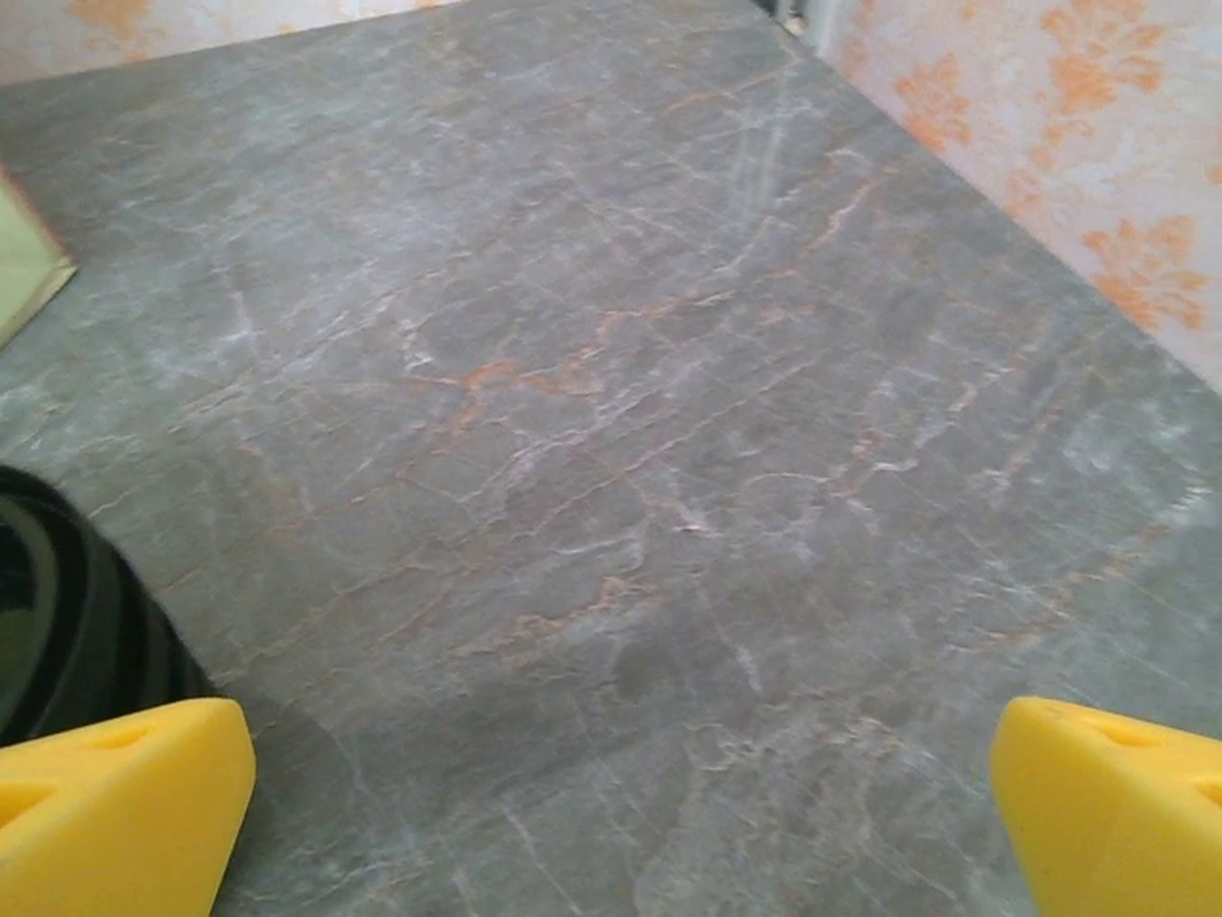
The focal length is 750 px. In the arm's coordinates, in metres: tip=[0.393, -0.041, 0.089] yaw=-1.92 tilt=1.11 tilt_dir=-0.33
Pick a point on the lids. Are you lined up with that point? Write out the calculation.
Lids: at (58, 619)
Spot straight below the gripper: (634, 848)
Offset right in the image ≈ -0.085 m
Offset up in the image ≈ 0.019 m
Image right, in the arm's axes = (cos(yaw), sin(yaw)) = (cos(-1.92), sin(-1.92)) = (-0.342, -0.940)
Image up, in the arm's axes = (-sin(yaw), cos(yaw)) = (0.940, -0.342)
Move = offset right * image right + offset up * image up = -0.085 * (-0.342, -0.940) + 0.019 * (0.940, -0.342) = (0.047, 0.073) m
Goal = tip + move = (0.393, -0.041) + (0.047, 0.073) = (0.440, 0.032) m
Length of the move = sqrt(0.047^2 + 0.073^2) = 0.087 m
Lined up (within 0.02 m)? 0.087 >= 0.02, so no
